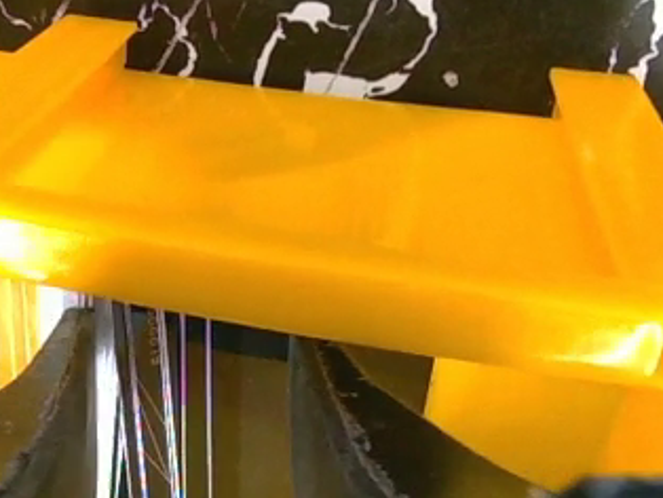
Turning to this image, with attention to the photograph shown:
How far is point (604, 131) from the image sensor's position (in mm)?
133

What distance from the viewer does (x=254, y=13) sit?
153 millimetres

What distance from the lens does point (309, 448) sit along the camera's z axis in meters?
0.121

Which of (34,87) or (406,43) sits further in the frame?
(406,43)

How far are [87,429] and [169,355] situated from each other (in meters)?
0.046

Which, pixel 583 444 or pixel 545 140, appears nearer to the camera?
pixel 545 140

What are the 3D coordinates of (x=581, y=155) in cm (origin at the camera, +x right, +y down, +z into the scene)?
(3.6, -1.4, 12.6)

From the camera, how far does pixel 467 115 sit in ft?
0.483

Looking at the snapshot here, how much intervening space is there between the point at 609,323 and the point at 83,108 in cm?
8.4

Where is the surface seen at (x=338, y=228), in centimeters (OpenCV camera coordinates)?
(0.1, -0.3, 10.5)

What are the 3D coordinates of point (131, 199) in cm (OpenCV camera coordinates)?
(-2.6, -0.6, 10.4)

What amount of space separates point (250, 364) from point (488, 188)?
0.066 meters

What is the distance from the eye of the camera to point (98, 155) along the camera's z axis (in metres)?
0.116

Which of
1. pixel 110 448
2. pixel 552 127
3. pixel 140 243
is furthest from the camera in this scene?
pixel 110 448

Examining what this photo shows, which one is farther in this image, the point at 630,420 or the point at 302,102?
the point at 630,420

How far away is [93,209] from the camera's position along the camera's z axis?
9.9 centimetres

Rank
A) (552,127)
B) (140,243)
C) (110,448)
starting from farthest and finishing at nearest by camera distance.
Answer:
1. (110,448)
2. (552,127)
3. (140,243)

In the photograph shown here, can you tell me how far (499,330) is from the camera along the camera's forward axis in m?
0.098

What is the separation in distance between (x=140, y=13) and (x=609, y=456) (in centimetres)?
13.3

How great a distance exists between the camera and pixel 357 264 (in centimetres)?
9.7

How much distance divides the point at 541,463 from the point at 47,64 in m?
0.133

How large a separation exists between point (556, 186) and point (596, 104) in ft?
0.085

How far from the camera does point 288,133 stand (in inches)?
5.22
